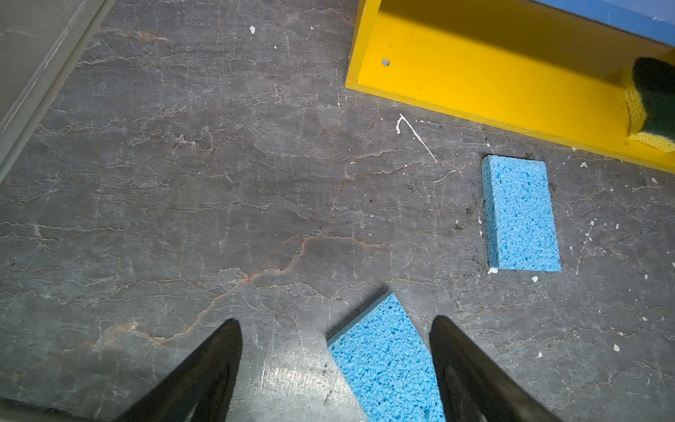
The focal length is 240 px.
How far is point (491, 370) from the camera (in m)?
0.066
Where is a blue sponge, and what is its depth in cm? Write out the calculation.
Location: (519, 211)
Edges: (517, 158), (525, 269)
Size in pixels = sqrt((525 - 517)**2 + (269 - 158)**2) = 111 px
True size ~ 11.9 cm
Depth = focal length * true size / size in pixels = 240 * 11.9 / 111 = 25.7 cm
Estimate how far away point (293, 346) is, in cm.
21.7
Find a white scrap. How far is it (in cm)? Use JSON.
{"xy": [402, 117], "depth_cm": 28.5}
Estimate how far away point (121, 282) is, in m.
0.208
